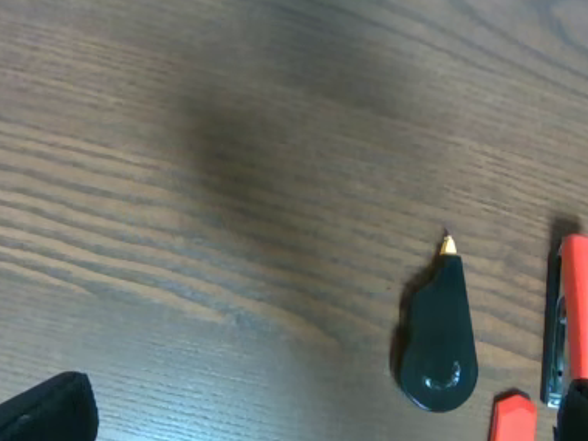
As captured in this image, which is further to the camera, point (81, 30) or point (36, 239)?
point (81, 30)

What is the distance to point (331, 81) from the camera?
12.32 inches

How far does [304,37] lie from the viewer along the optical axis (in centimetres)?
31.6

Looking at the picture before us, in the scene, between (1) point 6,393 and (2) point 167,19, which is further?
(2) point 167,19

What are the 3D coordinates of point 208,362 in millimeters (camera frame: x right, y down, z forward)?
(-47, 78, 278)

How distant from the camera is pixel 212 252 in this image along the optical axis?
0.29 meters

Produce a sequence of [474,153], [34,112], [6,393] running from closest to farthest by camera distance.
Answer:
[6,393] < [34,112] < [474,153]

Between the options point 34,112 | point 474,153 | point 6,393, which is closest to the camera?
point 6,393

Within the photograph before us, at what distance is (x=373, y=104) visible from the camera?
313 mm

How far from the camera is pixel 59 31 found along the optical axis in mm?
301

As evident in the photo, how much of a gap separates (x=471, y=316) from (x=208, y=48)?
22.2 cm

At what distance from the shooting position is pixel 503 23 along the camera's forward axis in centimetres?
33.3

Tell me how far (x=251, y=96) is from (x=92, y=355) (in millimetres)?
171

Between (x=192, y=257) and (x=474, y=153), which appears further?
(x=474, y=153)

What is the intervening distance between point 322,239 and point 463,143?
0.364 feet

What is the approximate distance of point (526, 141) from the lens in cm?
32.0

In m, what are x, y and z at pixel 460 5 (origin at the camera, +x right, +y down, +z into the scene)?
(0.112, -0.145, 0.332)

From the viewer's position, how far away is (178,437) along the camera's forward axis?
27.0cm

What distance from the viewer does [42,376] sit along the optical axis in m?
0.27

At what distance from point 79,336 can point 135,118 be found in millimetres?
125

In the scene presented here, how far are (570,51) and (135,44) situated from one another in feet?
0.94

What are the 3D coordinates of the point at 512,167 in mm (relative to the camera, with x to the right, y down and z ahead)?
(141, -34, 316)

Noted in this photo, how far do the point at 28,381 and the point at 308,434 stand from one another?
150 millimetres
